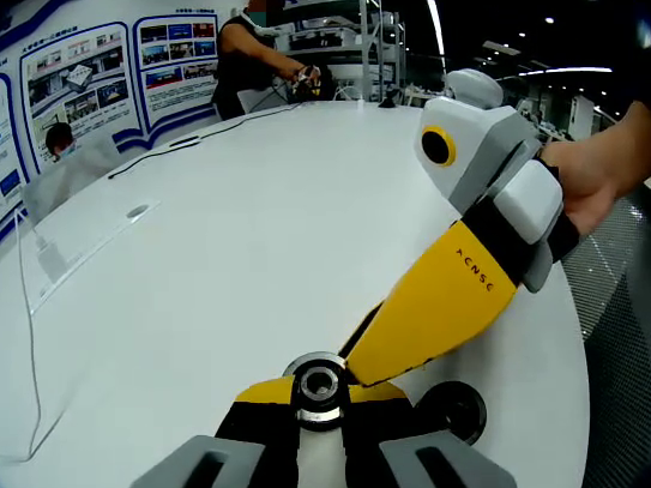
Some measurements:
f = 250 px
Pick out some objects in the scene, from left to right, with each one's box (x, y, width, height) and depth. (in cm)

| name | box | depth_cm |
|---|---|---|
| white storage bin | [327, 64, 66, 19] | 286.3 |
| white storage bin | [382, 44, 16, 18] | 235.0 |
| black round ring | [415, 380, 72, 65] | 10.0 |

